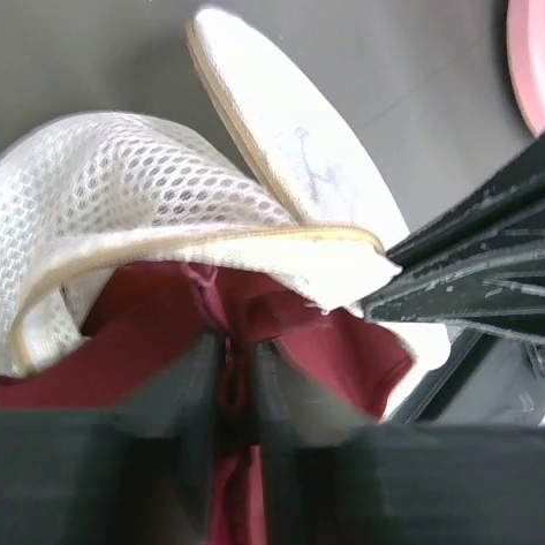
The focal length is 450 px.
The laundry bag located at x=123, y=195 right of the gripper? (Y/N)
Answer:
N
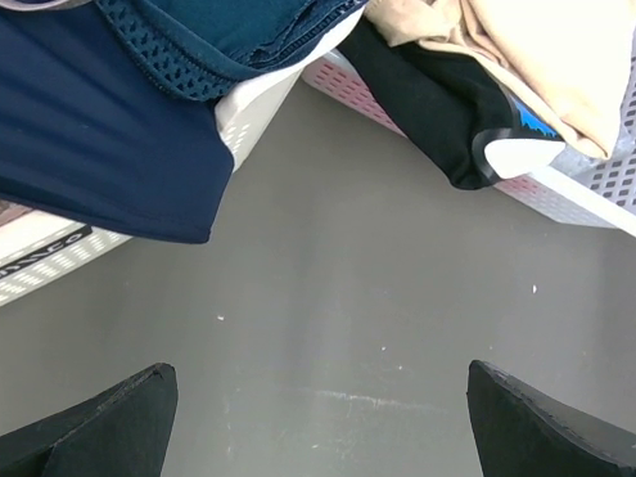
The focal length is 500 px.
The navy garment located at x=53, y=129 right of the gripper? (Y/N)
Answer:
N
